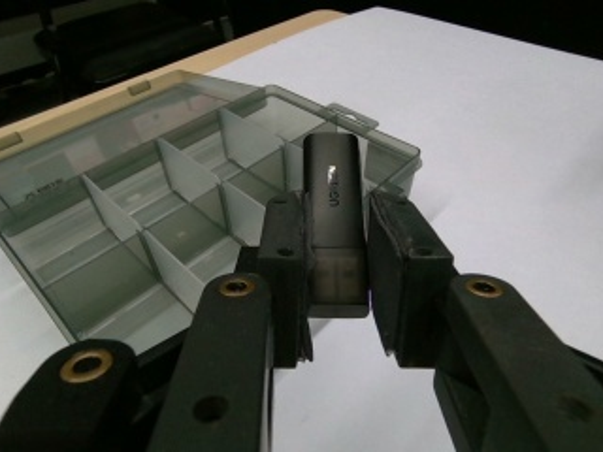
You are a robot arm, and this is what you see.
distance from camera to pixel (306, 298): 8.7 cm
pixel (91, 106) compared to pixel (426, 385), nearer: pixel (426, 385)
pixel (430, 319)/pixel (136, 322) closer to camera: pixel (430, 319)
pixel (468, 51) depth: 43.5 cm
